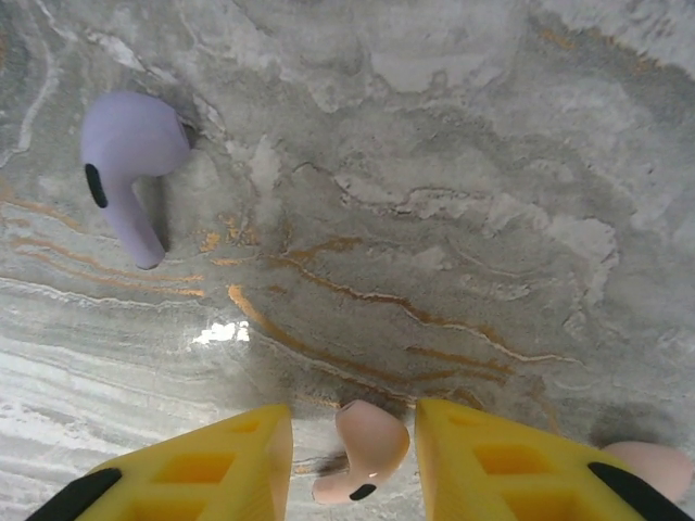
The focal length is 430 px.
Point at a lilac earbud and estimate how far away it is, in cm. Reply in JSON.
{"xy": [128, 179], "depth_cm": 7.3}
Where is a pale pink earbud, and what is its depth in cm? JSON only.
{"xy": [367, 447], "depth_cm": 8.9}
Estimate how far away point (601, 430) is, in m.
0.091
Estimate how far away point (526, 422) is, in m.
0.092
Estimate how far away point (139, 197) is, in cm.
8.5
